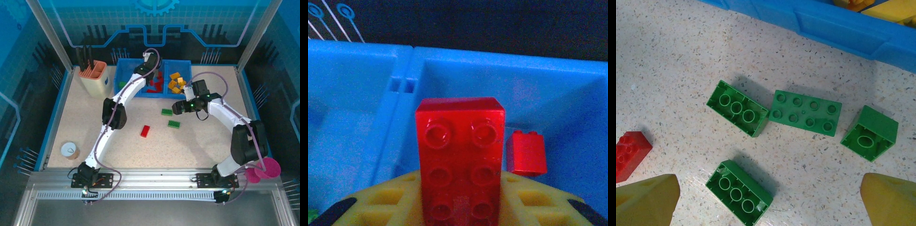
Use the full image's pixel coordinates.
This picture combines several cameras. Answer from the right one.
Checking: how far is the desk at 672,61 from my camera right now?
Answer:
9.5 inches from the camera.
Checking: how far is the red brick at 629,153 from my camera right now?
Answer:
8.7 inches from the camera.
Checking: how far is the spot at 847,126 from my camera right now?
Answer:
7.1 inches from the camera.
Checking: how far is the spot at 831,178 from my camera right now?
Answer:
7.1 inches from the camera.
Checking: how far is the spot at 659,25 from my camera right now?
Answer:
9.9 inches from the camera.
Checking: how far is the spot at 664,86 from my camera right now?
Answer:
9.5 inches from the camera.
